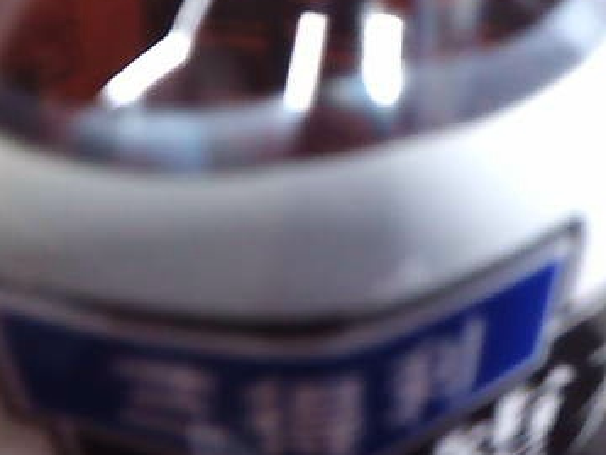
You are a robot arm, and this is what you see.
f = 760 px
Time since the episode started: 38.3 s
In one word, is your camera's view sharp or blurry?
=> Blurry
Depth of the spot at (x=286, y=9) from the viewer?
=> approximately 168 mm
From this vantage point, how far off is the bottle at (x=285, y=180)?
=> approximately 112 mm
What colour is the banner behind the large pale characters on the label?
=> Dark blue
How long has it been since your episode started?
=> It has been 38.3 seconds since the episode started.
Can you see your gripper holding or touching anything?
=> No, my gripper's fingers aren't visible, so I can't see it holding or touching anything.
